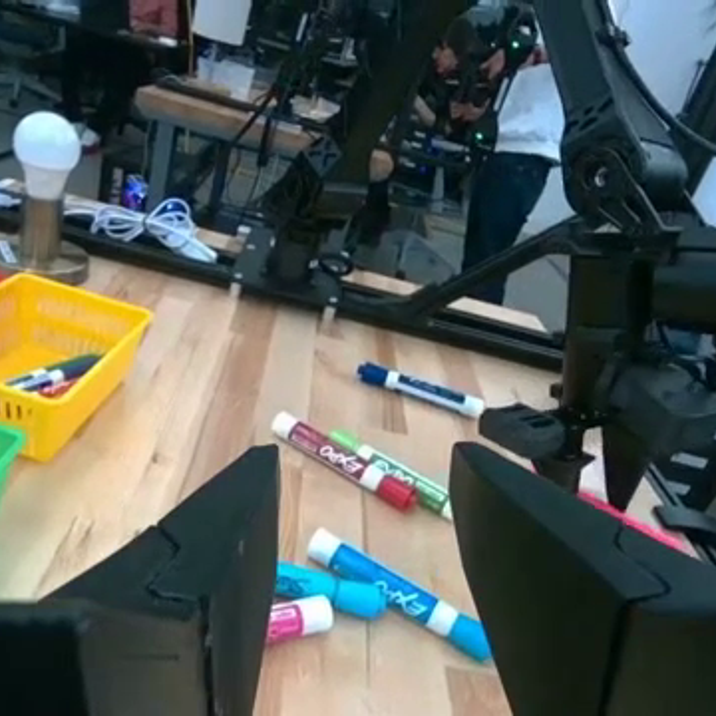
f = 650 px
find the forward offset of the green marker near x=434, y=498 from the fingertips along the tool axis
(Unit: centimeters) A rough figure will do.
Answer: Measured along the approach axis, the fingertips are short of the green marker near x=434, y=498 by 30 centimeters.
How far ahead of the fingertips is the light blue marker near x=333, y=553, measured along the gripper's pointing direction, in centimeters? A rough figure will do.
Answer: The approach depth from the fingertips to the light blue marker near x=333, y=553 is about 22 centimeters.
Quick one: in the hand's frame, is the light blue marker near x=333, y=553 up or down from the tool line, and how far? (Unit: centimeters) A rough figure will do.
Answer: In the gripper's frame, the vertical correction needed to align with the light blue marker near x=333, y=553 is 18 centimeters down.
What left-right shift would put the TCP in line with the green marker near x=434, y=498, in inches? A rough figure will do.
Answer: The side-to-side move that centers the gripper on the green marker near x=434, y=498 is 3 inches to the right.
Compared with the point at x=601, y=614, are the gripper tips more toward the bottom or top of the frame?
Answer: The gripper tips are nearer the top of the frame than the point at x=601, y=614.
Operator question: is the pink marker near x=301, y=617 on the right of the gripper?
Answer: no
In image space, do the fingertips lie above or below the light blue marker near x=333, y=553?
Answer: The fingertips appear above the light blue marker near x=333, y=553 in the image.
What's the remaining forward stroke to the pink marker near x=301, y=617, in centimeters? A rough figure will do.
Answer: The axial distance from the jaws to the pink marker near x=301, y=617 is 17 centimeters.
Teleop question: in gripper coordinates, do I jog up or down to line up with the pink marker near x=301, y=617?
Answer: To aim directly at the pink marker near x=301, y=617, the end effector must shift, in its own frame, down.
